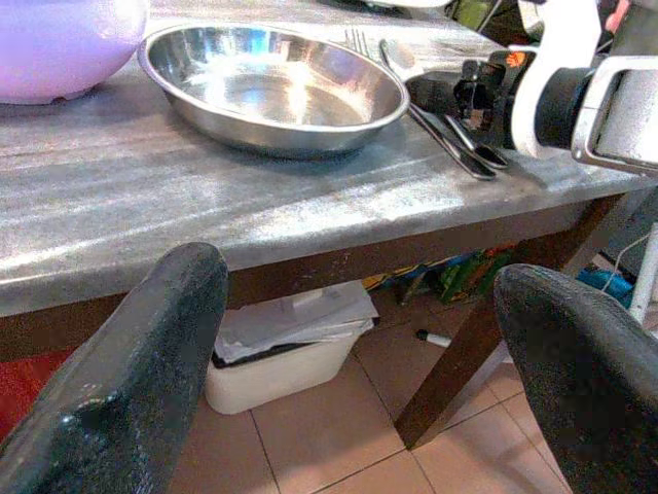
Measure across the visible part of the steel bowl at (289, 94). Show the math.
Real size: about 14.3 cm
Edge pixels: (139, 59), (395, 119)
Size in pixels = sqrt((395 - 139)^2 + (119 - 59)^2) = 263 px
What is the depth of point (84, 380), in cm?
5.6
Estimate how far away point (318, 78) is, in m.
0.30
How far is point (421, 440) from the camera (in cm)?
85.5
